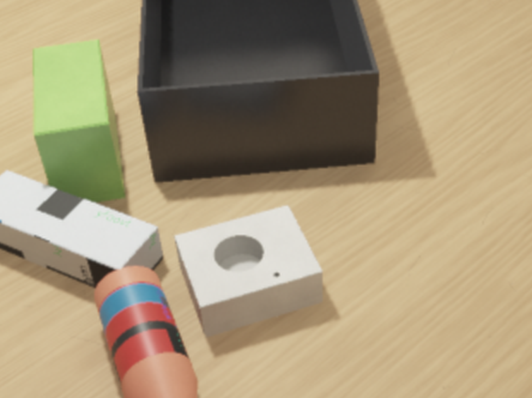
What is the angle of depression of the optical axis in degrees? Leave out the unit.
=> 43
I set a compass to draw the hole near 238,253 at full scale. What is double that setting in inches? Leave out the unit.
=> 1.4
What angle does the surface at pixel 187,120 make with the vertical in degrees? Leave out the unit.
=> 0
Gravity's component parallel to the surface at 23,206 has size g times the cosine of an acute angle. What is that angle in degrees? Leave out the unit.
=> 90
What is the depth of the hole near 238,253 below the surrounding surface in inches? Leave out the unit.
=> 0.8
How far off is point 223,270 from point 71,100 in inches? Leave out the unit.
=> 7.4
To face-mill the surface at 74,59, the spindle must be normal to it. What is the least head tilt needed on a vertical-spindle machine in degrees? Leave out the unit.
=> 0
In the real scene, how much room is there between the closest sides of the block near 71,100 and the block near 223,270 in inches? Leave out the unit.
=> 3.5
